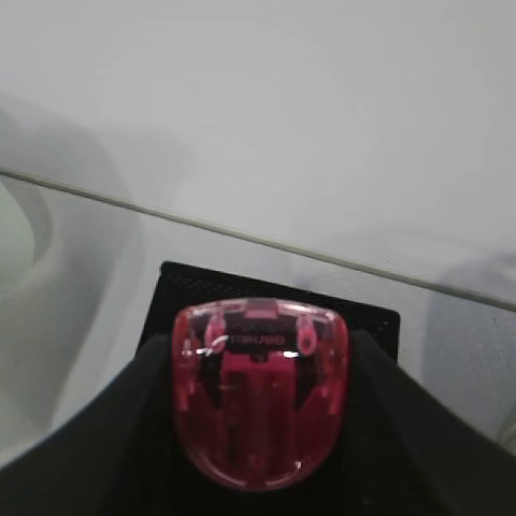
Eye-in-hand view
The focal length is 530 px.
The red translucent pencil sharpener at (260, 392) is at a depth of 10cm.
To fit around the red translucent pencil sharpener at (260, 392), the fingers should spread 3cm.
